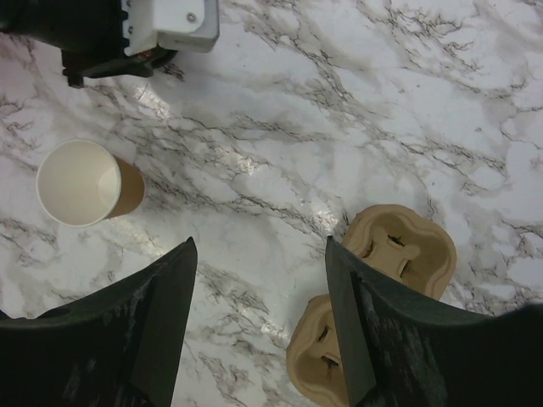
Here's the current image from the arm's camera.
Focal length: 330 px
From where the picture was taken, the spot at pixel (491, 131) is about 398 mm away.
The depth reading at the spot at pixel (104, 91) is 425 mm.
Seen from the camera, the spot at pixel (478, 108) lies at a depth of 400 mm.
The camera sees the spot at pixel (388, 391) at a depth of 74 mm.
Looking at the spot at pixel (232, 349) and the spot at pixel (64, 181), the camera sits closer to the spot at pixel (64, 181).
